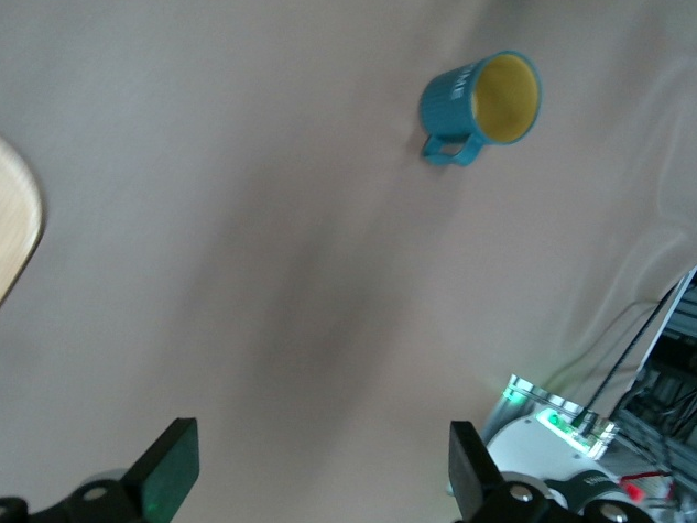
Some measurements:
[INFO] lens-to-point at (x=20, y=292) distance: 0.358 m.
[INFO] lens-to-point at (x=602, y=273) distance: 0.614 m.
[INFO] lens-to-point at (x=418, y=67) distance: 0.446 m.
